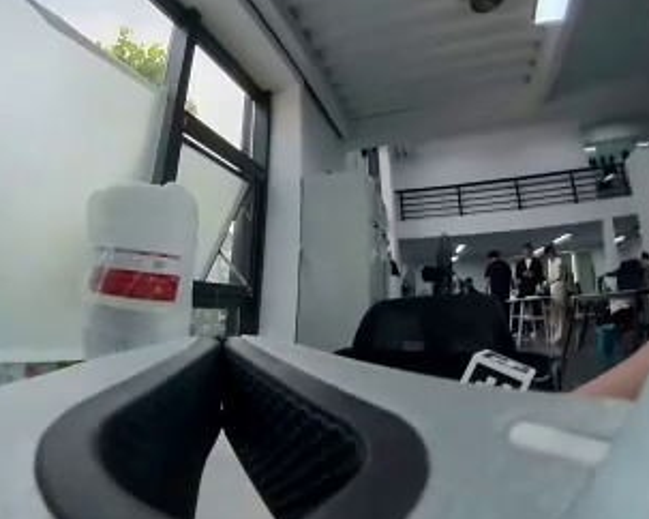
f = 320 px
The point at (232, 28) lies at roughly 149.6 centimeters from the camera.
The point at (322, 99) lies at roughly 247.8 centimeters from the camera.
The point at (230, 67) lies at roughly 175.3 centimeters from the camera.
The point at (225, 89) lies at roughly 184.5 centimeters from the camera.
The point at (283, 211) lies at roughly 203.8 centimeters from the camera.
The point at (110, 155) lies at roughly 102.4 centimeters from the camera.
